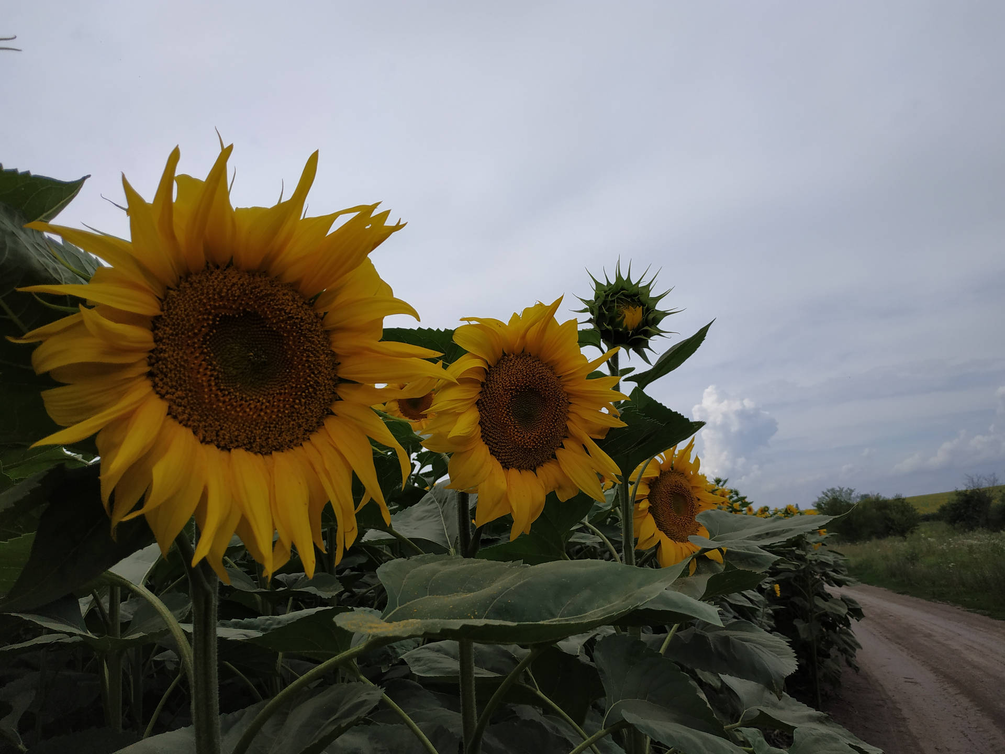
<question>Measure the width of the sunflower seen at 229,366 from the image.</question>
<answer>Approximately 242 millimetres.</answer>
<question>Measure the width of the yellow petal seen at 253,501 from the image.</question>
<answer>Approximately 18 millimetres.</answer>
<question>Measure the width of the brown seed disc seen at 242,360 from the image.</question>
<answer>Approximately 102 millimetres.</answer>
